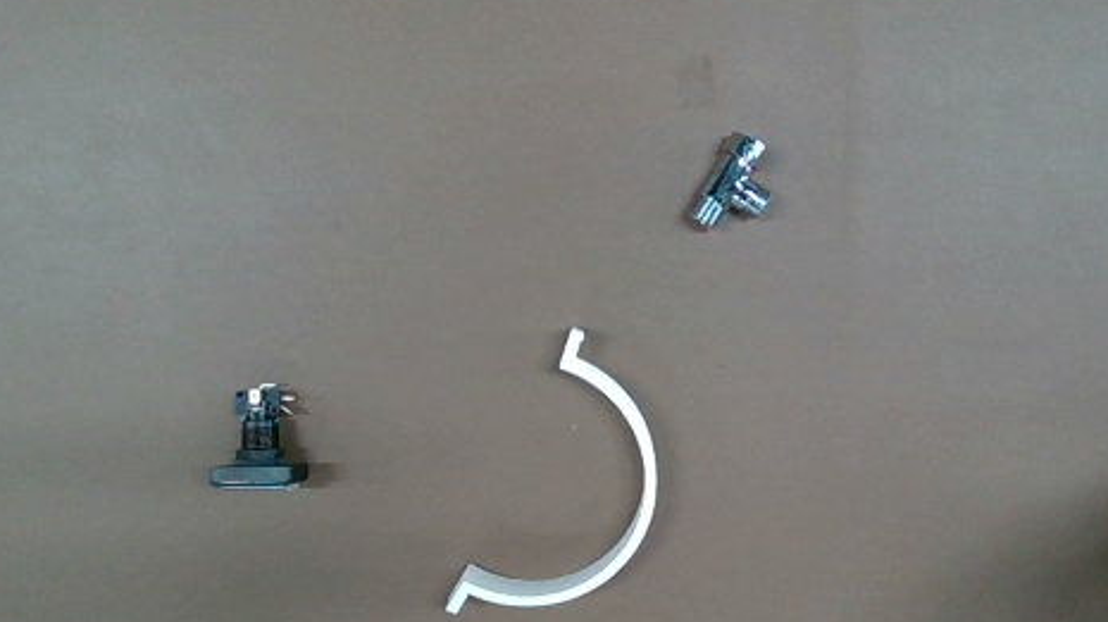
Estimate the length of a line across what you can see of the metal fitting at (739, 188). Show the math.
Real span ≈ 3.9 cm
Opposite edges: (711, 175), (769, 202)
Span in the image = √((769 − 711)² + (202 − 175)²) = 64 px
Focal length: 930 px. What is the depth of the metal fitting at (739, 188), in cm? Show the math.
Distance = focal length × real span ÷ span in the image = 930 × 3.9 ÷ 64 = 56.7 cm
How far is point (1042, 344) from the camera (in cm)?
57.9
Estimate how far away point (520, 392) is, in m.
0.58
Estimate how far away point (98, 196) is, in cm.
56.8
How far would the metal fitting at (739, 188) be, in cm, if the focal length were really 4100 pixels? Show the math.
Distance = focal length × real span ÷ span in the image = 4100 × 3.9 ÷ 64 = 249.8 cm
